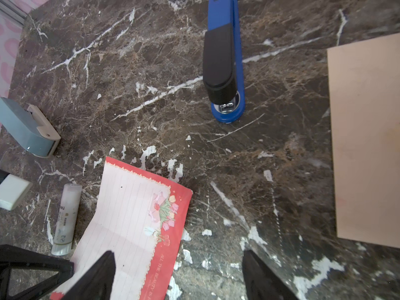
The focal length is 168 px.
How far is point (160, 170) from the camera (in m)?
0.221
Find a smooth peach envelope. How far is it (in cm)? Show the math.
Position in the image: (375, 142)
Endpoints: (373, 39), (373, 243)
Size in pixels = 243 - 39 = 204 px
Real size ≈ 16.2 cm
Depth = focal length * real size / size in pixels = 168 * 16.2 / 204 = 13.3 cm
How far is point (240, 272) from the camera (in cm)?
16.4
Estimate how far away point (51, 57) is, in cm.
39.0
